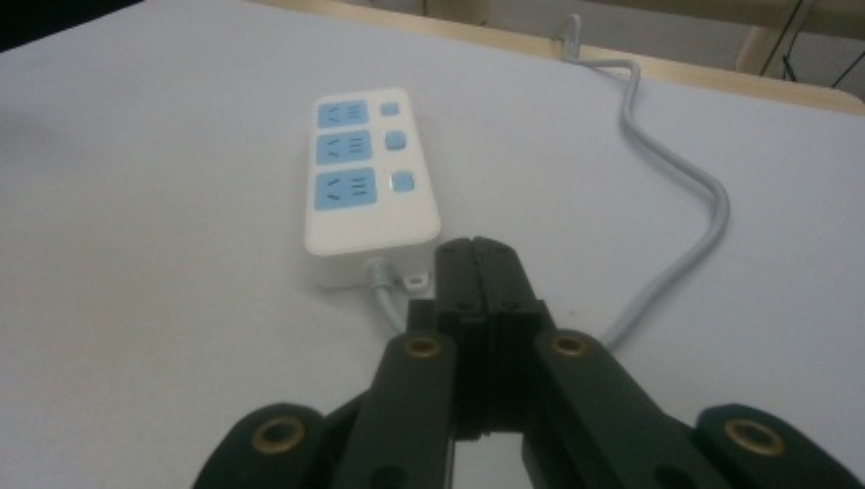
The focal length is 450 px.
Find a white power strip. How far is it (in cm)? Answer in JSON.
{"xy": [374, 223], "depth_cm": 23.1}
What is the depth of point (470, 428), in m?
0.08
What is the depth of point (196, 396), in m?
0.20
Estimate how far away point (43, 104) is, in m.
0.40
